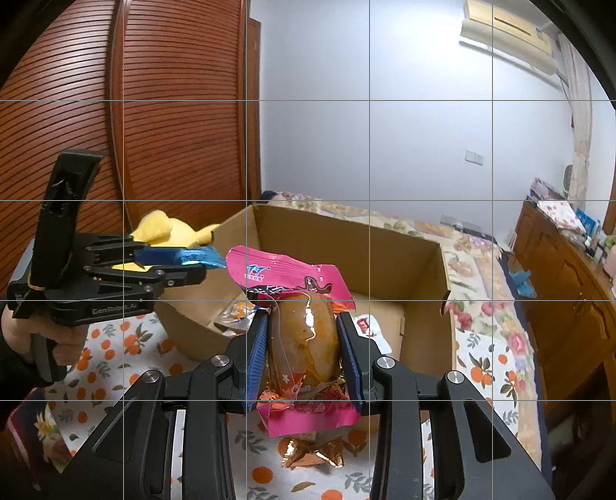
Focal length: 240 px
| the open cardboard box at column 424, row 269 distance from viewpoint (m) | 0.32 |
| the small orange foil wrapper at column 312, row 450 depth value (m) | 0.17 |
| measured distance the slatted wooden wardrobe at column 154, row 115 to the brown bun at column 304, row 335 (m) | 0.94 |
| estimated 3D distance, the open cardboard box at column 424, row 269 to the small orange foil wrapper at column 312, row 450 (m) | 0.28 |
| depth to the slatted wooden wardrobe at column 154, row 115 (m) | 0.64 |
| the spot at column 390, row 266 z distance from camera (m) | 0.34 |
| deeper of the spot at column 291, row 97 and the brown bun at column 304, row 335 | spot at column 291, row 97 |
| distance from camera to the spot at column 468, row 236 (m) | 1.14 |
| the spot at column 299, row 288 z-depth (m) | 0.13 |
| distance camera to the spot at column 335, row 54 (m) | 1.44 |
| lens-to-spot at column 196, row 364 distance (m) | 0.27 |
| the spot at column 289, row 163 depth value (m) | 2.17 |
